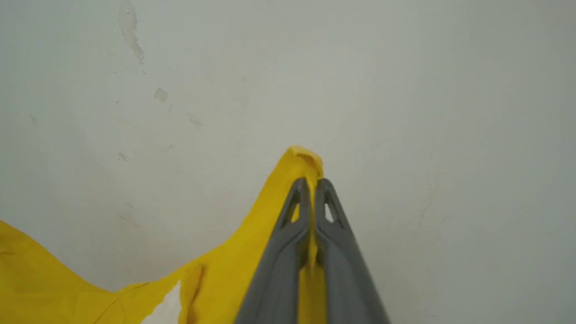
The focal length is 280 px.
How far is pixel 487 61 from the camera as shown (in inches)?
11.77

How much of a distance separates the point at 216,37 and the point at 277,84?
0.291ft

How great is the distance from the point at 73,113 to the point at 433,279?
0.51 m

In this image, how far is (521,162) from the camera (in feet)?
1.05

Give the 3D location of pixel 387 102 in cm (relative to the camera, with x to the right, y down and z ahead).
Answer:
(11.8, -7.1, 32.3)

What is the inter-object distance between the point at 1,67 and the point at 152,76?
0.674 ft

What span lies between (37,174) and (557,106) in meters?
0.66

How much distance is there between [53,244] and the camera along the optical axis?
415mm

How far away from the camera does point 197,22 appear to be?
0.33 m

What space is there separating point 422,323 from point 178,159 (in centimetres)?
39.9

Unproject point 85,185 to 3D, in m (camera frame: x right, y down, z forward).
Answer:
(-0.264, 0.031, 0.380)

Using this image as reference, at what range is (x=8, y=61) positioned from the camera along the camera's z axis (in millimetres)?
361

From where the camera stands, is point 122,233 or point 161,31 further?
point 122,233

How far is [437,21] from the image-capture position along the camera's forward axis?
11.63 inches

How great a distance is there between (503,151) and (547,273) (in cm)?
18.6

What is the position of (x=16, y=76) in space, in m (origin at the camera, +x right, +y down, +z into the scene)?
(-0.347, -0.110, 0.364)

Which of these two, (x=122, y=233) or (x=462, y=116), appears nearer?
(x=462, y=116)

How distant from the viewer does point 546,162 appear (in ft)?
1.04

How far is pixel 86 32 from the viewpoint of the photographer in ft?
1.12

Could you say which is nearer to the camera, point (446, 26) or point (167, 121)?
point (446, 26)

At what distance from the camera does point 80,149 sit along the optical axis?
37.2 cm
